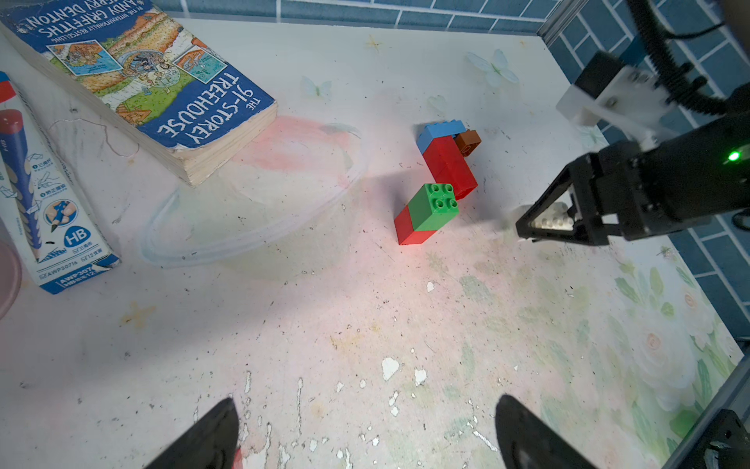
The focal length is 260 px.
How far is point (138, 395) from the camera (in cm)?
20.7
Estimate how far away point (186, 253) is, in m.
0.25
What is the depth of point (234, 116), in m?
0.27
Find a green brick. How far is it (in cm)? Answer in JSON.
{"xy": [433, 206], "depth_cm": 25.5}
